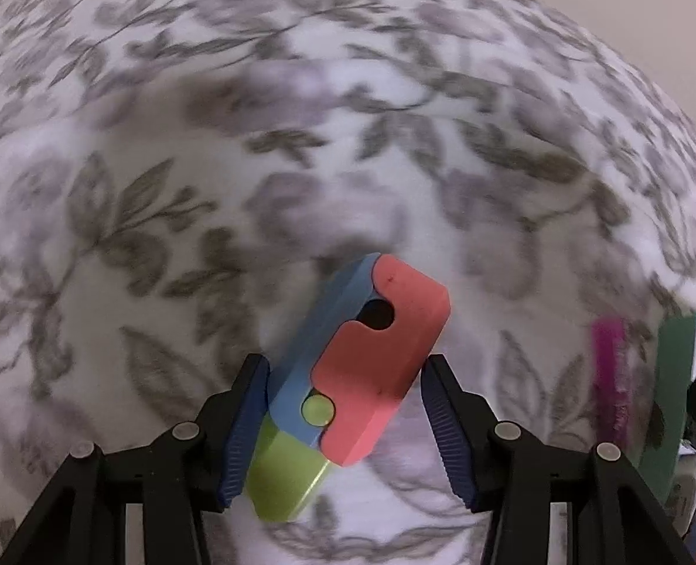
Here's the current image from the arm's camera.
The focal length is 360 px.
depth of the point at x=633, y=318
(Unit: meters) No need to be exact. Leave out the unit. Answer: 0.16
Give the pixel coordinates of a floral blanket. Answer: x=169, y=162
